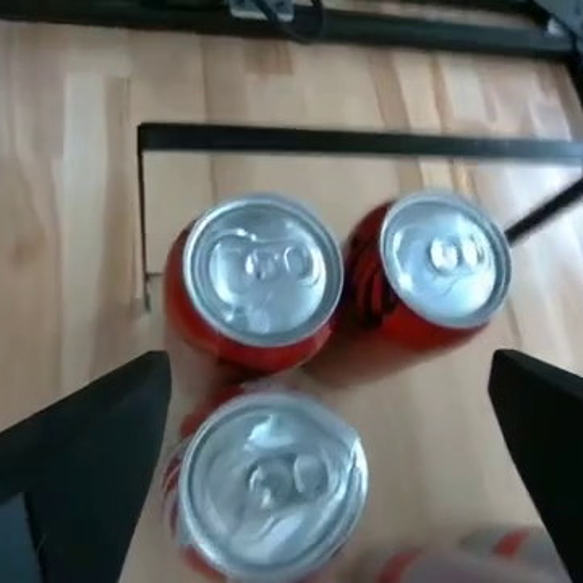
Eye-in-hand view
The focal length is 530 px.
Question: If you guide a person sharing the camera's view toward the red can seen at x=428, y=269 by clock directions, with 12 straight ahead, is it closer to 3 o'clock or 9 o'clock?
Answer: 3 o'clock

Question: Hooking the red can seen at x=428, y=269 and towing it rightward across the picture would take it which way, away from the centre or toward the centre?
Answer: away from the centre

